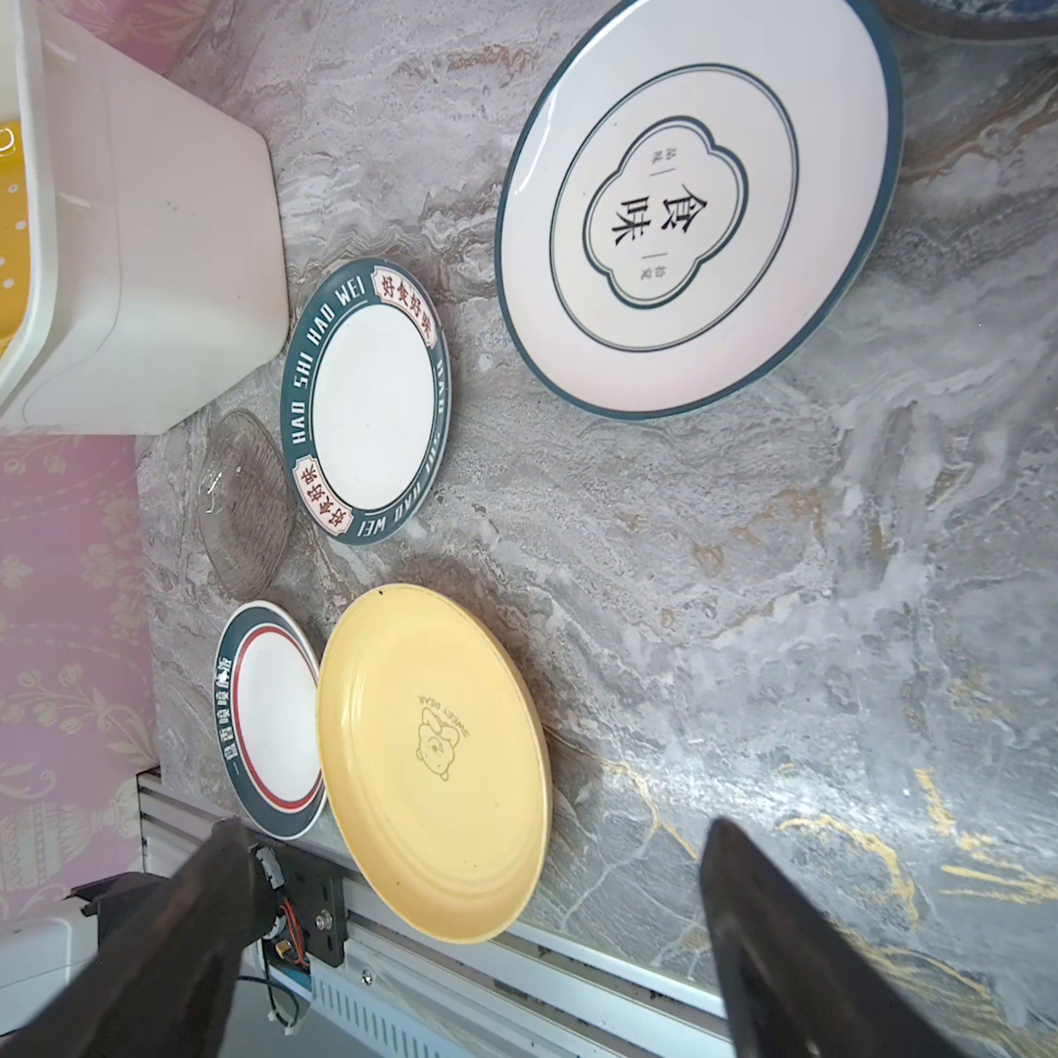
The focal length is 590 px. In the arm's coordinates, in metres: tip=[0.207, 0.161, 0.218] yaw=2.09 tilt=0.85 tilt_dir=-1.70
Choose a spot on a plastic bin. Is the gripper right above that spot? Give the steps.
Plastic bin: at (169, 229)
Where the gripper would land: (797, 645)
Offset right in the image ≈ -0.364 m
Offset up in the image ≈ 0.238 m
Image right, in the arm's axes = (cos(yaw), sin(yaw)) = (cos(2.09), sin(2.09)) = (-0.496, 0.868)
Image up, in the arm's axes = (-sin(yaw), cos(yaw)) = (-0.868, -0.496)
Move = offset right * image right + offset up * image up = -0.364 * (-0.496, 0.868) + 0.238 * (-0.868, -0.496) = (-0.026, -0.434) m
Target = tip + move = (0.207, 0.161) + (-0.026, -0.434) = (0.181, -0.273) m
Length of the move = sqrt((-0.026)^2 + (-0.434)^2) = 0.435 m
Lined up (within 0.02 m)? 0.435 >= 0.02, so no
